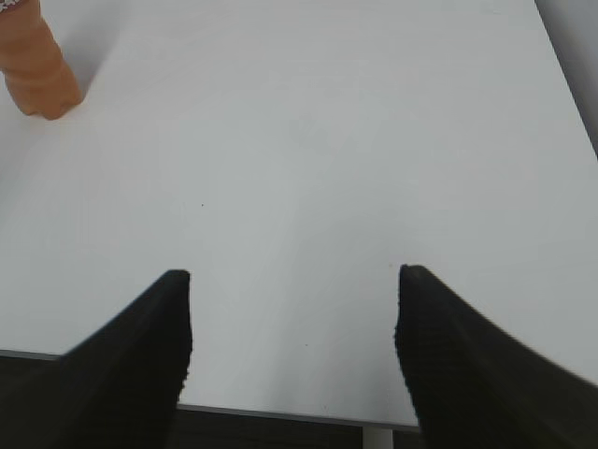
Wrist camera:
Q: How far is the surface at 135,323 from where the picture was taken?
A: 8.9 cm
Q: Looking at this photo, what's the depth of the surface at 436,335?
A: 9.3 cm
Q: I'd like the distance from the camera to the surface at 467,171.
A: 43.4 cm
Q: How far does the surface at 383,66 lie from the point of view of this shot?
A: 52.3 cm
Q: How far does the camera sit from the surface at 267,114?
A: 47.4 cm
